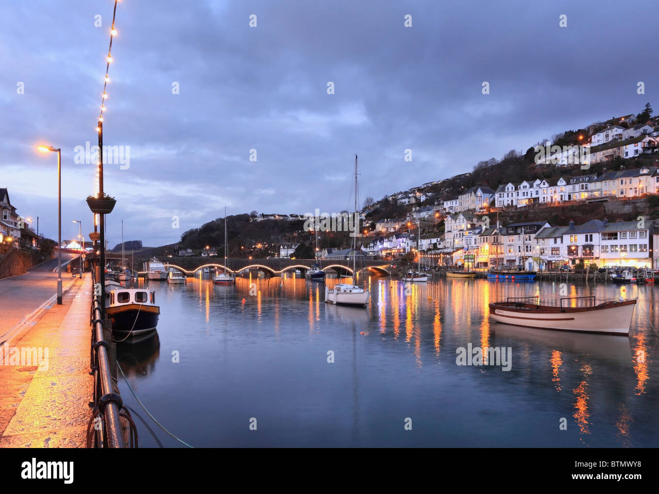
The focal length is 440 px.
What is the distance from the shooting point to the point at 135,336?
27.4 m

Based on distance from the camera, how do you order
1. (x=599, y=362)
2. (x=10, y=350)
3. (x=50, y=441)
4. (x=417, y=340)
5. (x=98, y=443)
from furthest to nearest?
1. (x=417, y=340)
2. (x=599, y=362)
3. (x=10, y=350)
4. (x=50, y=441)
5. (x=98, y=443)

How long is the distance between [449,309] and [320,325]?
617 inches

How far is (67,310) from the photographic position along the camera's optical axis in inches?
832

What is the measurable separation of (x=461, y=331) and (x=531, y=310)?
5.29 metres

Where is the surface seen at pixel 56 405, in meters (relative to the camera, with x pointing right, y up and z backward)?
(-5.06, -2.94, -8.11)

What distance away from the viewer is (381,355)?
2414 centimetres

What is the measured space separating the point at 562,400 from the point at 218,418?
12.6 m

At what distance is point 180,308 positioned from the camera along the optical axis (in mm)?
46534

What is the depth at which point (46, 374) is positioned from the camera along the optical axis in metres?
10.1

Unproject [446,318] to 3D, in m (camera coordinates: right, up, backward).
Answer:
(10.18, -6.23, -37.83)

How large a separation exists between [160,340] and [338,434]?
720 inches

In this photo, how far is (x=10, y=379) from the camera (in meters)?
9.90

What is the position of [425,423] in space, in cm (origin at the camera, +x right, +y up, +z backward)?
(317, -588, -1448)

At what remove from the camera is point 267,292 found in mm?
69789

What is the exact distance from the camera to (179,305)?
162ft

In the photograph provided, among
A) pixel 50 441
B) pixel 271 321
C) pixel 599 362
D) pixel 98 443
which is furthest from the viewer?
pixel 271 321

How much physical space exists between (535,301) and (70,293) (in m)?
44.8

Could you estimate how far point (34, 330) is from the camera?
15559 millimetres

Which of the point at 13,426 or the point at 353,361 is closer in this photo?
the point at 13,426

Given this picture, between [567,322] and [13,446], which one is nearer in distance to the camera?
[13,446]

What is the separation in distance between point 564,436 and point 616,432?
1.70 metres

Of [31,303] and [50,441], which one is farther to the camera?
[31,303]
